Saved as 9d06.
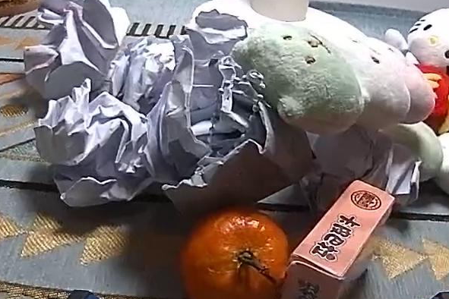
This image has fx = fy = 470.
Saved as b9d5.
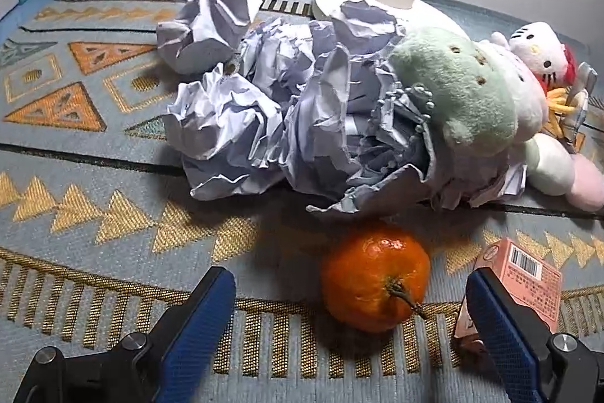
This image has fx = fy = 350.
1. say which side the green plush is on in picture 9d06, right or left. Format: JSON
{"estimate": "right"}
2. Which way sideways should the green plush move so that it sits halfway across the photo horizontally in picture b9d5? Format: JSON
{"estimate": "left"}
